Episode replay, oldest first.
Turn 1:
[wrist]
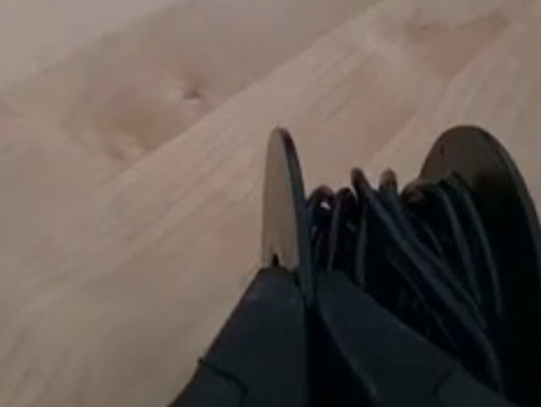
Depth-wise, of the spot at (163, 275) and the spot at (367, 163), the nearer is the spot at (163, 275).
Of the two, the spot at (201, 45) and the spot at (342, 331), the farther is the spot at (201, 45).
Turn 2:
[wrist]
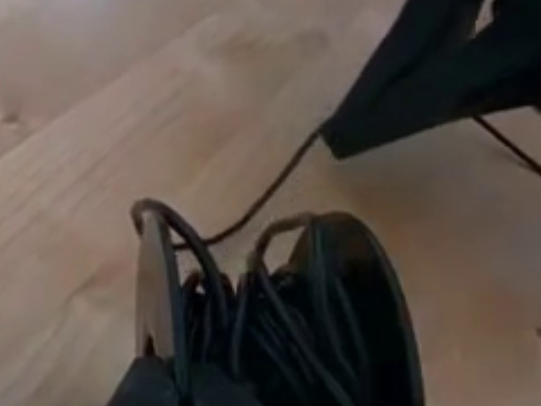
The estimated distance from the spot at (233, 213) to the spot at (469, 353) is 81 millimeters.
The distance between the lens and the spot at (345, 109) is 254 millimeters.
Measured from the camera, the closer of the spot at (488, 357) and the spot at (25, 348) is the spot at (25, 348).
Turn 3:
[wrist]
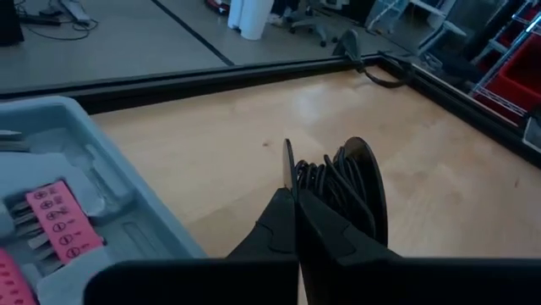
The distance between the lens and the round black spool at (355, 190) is 124 millimeters.
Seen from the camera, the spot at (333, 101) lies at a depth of 383 millimeters.
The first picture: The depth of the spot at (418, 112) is 260 millimeters.
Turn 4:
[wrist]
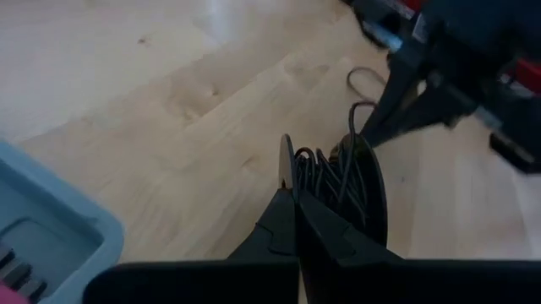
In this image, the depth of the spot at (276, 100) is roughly 236 millimeters.
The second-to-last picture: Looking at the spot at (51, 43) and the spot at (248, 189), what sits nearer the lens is the spot at (248, 189).
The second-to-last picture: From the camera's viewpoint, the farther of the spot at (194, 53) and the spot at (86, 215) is the spot at (194, 53).
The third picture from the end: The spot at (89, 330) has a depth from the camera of 171 millimeters.
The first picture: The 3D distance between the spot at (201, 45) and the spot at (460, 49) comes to 109 millimeters.
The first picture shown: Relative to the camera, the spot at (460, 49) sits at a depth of 295 millimeters.
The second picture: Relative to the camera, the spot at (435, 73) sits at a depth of 248 millimeters.
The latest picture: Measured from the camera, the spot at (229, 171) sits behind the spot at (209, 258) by 36 millimeters.
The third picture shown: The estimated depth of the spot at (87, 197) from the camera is 149 millimeters.
